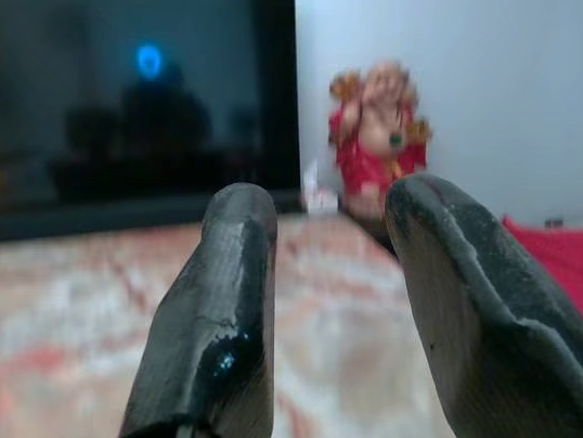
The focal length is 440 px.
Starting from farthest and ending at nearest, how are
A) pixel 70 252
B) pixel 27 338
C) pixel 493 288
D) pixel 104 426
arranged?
pixel 70 252 > pixel 27 338 > pixel 104 426 > pixel 493 288

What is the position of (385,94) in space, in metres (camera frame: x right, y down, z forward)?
(0.294, -0.386, 1.355)

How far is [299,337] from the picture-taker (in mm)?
441

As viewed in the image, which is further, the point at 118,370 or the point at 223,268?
the point at 118,370

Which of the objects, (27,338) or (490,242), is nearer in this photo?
(490,242)

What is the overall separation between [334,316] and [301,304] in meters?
0.044

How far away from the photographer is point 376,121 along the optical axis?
1.357 m

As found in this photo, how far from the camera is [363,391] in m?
0.362

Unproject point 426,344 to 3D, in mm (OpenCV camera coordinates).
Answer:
(27, 25, 88)

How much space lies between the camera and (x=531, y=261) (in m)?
0.065

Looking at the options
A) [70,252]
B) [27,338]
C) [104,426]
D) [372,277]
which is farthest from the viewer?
[70,252]

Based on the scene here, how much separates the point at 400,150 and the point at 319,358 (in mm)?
1082

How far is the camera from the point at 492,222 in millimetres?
73

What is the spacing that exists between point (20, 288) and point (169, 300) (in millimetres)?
623

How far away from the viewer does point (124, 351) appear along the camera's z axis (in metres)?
0.424

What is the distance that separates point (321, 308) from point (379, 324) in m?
0.071

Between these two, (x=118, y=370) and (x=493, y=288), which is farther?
(x=118, y=370)

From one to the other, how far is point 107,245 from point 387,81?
0.971 m

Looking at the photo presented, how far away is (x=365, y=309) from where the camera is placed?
492 mm

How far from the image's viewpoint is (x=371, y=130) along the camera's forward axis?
135.5 centimetres

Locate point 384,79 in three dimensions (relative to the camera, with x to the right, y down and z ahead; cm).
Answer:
(28.7, -42.8, 133.8)

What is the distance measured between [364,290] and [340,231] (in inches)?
9.14

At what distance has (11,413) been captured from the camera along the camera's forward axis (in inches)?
13.72
